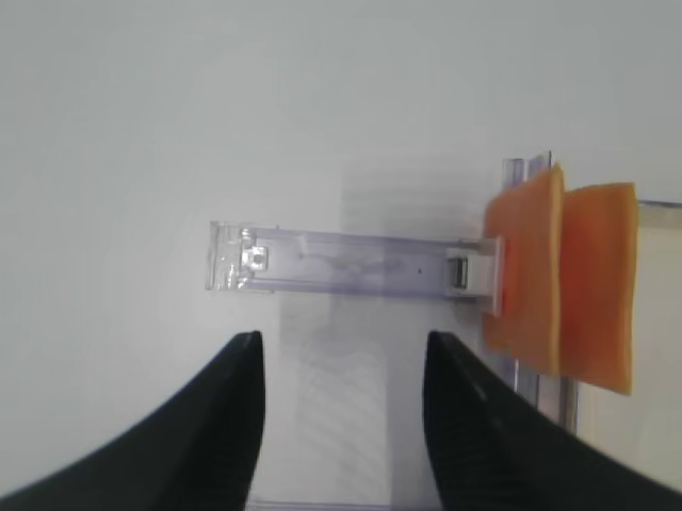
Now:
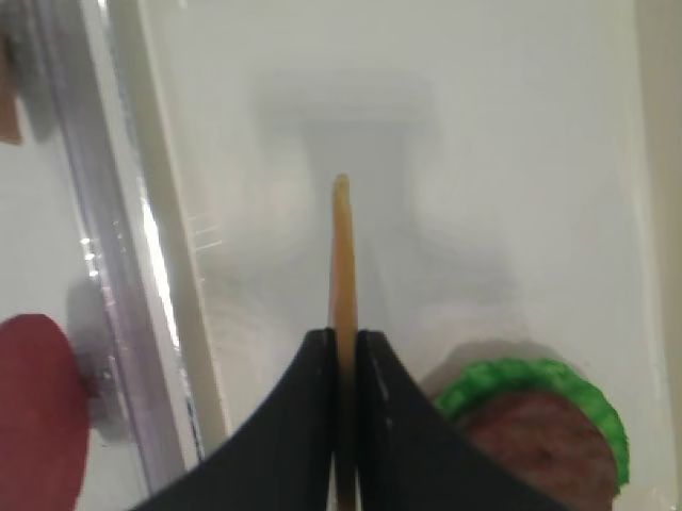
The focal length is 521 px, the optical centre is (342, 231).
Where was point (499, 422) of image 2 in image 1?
out of view
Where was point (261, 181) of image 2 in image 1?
[634, 411]
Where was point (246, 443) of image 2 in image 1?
on the gripper
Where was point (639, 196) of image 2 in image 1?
out of view
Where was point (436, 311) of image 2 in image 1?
out of view
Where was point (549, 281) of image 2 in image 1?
out of view
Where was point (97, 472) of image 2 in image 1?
out of view
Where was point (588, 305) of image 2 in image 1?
out of view
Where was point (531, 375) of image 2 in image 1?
out of view
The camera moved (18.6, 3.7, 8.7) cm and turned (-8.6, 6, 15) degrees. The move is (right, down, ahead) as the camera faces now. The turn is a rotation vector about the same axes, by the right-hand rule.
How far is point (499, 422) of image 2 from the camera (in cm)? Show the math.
In image 1: out of view, so can't triangulate
Depth ~ 22.1 cm
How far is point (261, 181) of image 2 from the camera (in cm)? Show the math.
In image 1: (634, 411)
Lens distortion: small
Without the rotation = (634, 411) rotated by (8.6, -6, -15) degrees = (583, 254)
Shift in x = 583 - 261 = 322 px
Pixels from centre = 583 - 342 = 241 px
Depth = (focal length * move right - pixels from centre * move ahead) / shift = (521 * 18.6 - 241 * 8.7) / 322 = (9690.6 - 2096.7) / 322 = 7593.9 / 322 = 23.6 cm
